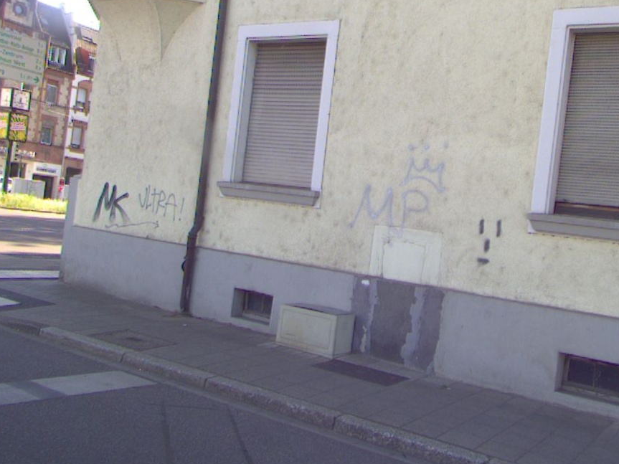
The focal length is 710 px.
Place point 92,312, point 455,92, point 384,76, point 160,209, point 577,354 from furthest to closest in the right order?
1. point 160,209
2. point 92,312
3. point 384,76
4. point 455,92
5. point 577,354

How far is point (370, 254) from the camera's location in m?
7.75

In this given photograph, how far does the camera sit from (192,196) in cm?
935

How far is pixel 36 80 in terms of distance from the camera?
11.4 m

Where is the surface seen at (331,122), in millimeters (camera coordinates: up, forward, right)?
(1213, 8110, 258)

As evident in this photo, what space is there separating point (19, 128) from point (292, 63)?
29341 millimetres

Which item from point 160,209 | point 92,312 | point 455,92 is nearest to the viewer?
point 455,92

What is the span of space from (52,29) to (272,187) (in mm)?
67145

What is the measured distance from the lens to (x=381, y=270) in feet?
25.1

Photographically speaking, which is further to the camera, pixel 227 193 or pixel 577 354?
pixel 227 193

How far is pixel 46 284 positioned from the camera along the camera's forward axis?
10621mm

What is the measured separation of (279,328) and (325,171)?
1804 millimetres

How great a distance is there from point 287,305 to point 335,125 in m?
2.09

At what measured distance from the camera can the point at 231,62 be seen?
9019 millimetres

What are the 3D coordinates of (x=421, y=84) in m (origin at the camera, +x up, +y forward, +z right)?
(1.50, 7.43, 1.20)

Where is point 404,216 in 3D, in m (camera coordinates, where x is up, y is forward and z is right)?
(0.16, 7.50, 1.03)

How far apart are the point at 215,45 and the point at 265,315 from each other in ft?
11.1

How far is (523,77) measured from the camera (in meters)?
6.80

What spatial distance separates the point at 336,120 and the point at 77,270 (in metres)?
4.68

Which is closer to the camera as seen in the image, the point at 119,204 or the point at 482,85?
the point at 482,85

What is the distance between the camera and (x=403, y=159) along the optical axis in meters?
7.57

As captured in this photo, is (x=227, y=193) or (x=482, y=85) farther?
(x=227, y=193)

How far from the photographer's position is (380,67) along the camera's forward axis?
25.4ft
